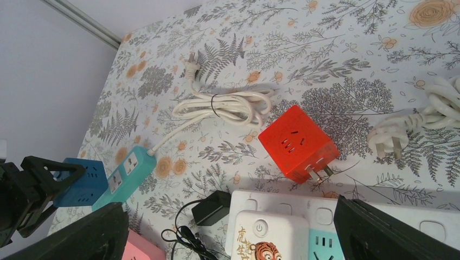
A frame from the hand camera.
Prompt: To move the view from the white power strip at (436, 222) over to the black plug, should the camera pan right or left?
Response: Left

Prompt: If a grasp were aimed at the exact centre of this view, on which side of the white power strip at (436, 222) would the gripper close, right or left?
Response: Left

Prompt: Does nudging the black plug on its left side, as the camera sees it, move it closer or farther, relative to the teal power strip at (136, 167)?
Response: Farther

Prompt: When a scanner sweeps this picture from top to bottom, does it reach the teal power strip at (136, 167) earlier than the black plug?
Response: Yes

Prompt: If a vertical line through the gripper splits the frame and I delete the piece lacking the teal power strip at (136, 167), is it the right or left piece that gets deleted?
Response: Right

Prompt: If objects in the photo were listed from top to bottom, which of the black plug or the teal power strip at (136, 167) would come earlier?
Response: The teal power strip

